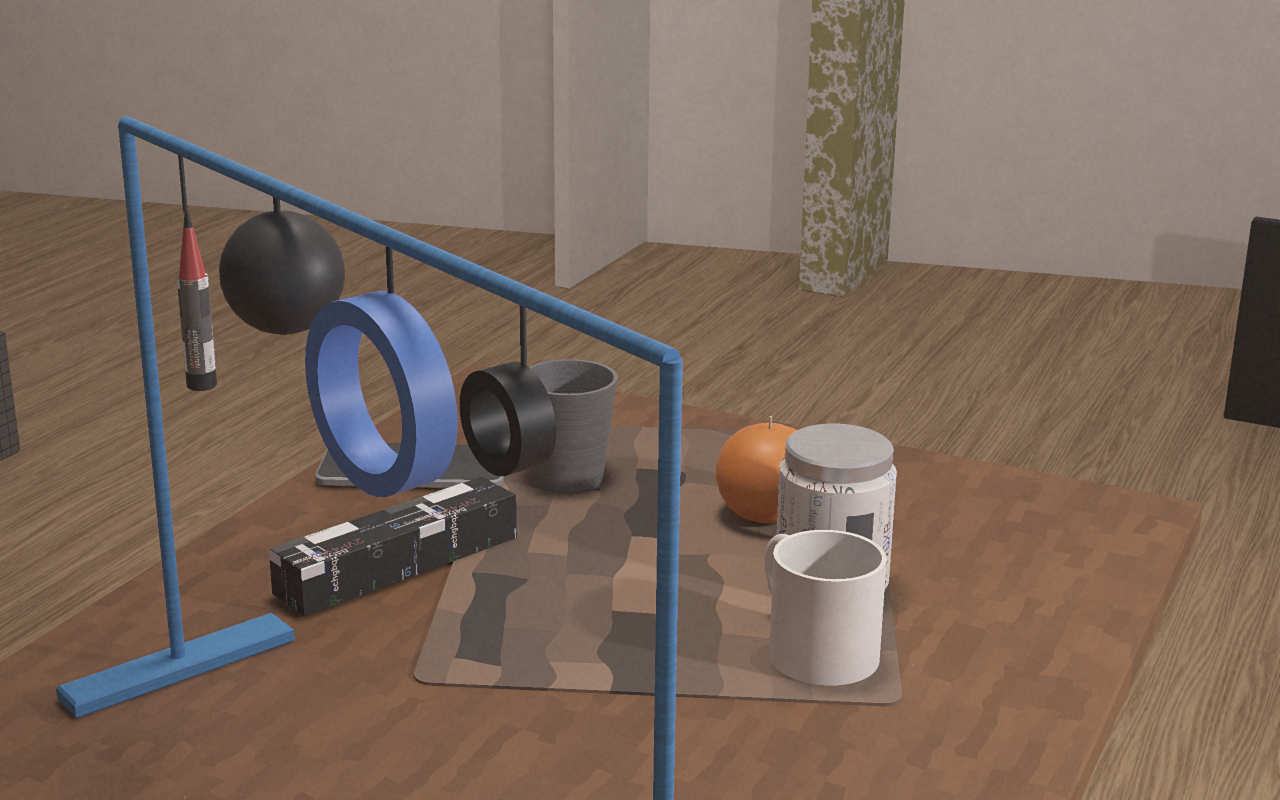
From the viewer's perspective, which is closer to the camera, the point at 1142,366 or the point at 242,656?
the point at 242,656

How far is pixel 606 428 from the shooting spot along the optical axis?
148.9cm

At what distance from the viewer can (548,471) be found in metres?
1.49

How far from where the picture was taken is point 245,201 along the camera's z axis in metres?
4.73

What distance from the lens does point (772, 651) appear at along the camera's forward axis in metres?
1.25

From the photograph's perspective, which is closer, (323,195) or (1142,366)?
(1142,366)

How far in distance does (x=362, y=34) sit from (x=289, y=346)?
40.77 inches

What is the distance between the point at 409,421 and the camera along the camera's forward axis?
0.87 m

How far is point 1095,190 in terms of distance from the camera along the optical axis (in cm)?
421.7

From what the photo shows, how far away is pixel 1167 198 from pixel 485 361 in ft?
5.37

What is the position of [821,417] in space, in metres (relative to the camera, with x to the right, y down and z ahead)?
(0.347, 0.033, 3.487)

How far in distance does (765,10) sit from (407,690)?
10.644 ft

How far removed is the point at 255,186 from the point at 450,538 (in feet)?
1.51

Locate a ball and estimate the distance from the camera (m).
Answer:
[281,271], 0.950 m

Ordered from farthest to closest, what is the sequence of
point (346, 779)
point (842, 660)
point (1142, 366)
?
point (1142, 366)
point (842, 660)
point (346, 779)

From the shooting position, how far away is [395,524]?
1356 mm

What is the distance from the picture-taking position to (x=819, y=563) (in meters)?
1.27

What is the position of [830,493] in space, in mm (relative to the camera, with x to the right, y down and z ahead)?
(134, 66, 1286)
